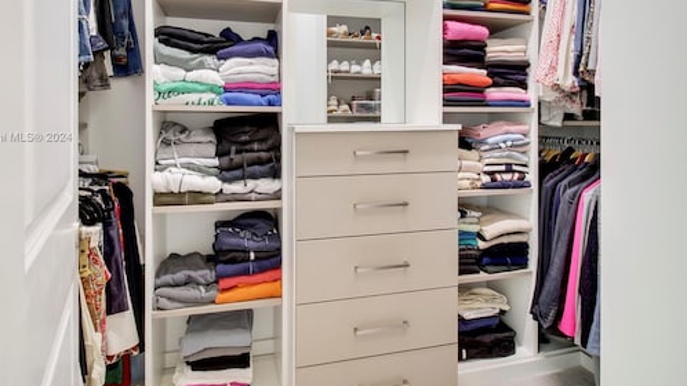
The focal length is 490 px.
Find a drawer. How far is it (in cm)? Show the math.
Pixel: (375, 326)
Edge pixels: (297, 338), (455, 312)
Size in pixels = sqrt((455 - 297)^2 + (338 - 312)^2) = 160 px
Actual size ≈ 59.1 cm
Distance = focal length * actual size / size in pixels = 490 * 59.1 / 160 = 181.0 cm
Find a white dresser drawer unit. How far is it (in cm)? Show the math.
Pixel: (374, 204)
Edge pixels: (297, 210), (455, 199)
Size in pixels = sqrt((455 - 297)^2 + (210 - 199)^2) = 158 px
Actual size ≈ 58.7 cm
Distance = focal length * actual size / size in pixels = 490 * 58.7 / 158 = 182.0 cm
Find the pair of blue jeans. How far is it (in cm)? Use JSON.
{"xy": [124, 22], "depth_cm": 192.7}
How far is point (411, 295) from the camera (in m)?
1.857
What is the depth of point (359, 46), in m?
2.358
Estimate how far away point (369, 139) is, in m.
1.807
